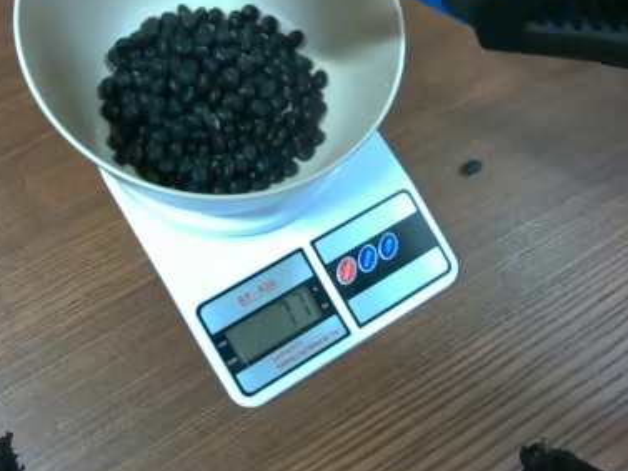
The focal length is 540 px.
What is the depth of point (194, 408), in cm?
29.6
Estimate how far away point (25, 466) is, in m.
0.28
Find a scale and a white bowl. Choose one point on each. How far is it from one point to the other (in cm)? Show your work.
Scale: at (290, 280), depth ~ 29.6 cm
White bowl: at (75, 14), depth ~ 25.8 cm
Gap in the image plane ~ 16.5 cm
Depth gap = 29.6 - 25.8 = 3.8 cm
Straight-line distance = sqrt(gap in the image plane**2 + depth gap**2) = sqrt(16.5**2 + 3.8**2) = 16.9 cm
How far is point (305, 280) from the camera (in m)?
0.30
